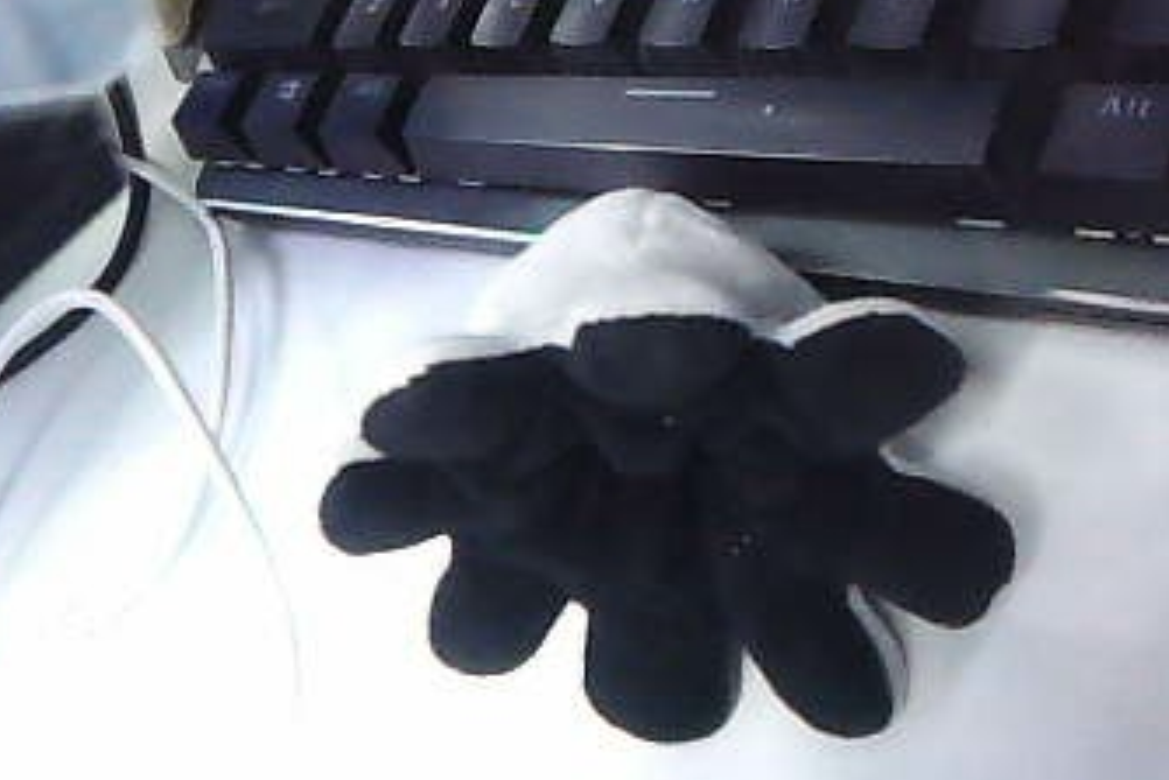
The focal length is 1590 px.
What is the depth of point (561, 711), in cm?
25.9
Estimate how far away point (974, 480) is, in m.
0.235
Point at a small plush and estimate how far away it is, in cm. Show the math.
Position in the image: (649, 442)
Edges: (427, 365), (965, 625)
Apparent span = √((965 − 427)² + (625 − 365)²) = 598 px
Physical span ≈ 8.3 cm
Depth = focal length × physical span / apparent span = 1590 × 8.3 / 598 = 22.1 cm
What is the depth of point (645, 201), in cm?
24.2
